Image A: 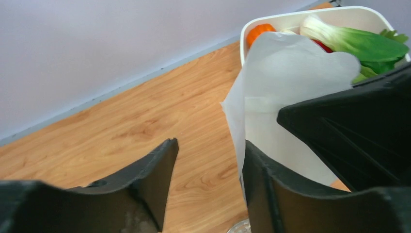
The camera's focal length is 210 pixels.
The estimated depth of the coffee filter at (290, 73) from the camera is 12.1 centimetres.
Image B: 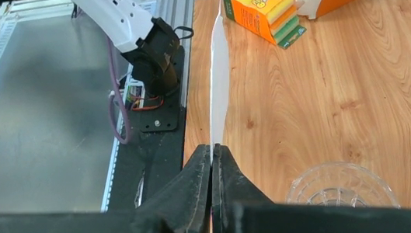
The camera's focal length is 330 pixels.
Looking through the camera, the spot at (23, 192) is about 59.0 centimetres away.
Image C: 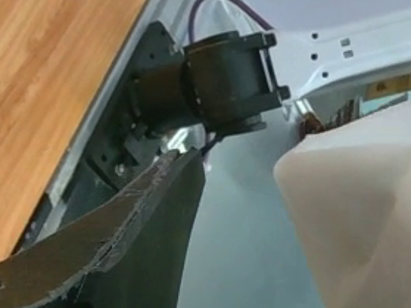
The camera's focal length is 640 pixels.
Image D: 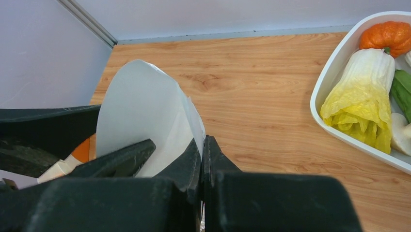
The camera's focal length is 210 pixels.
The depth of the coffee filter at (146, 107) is 13.6 centimetres.
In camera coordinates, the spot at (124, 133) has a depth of 13.8 centimetres.
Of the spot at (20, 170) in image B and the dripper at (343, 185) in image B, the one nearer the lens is the dripper at (343, 185) in image B.
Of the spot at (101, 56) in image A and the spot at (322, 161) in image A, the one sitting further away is the spot at (101, 56) in image A.
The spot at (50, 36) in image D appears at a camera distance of 64.4 centimetres.
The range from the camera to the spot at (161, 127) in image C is 61.1 centimetres.
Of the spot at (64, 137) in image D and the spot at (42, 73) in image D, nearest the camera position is the spot at (64, 137) in image D.
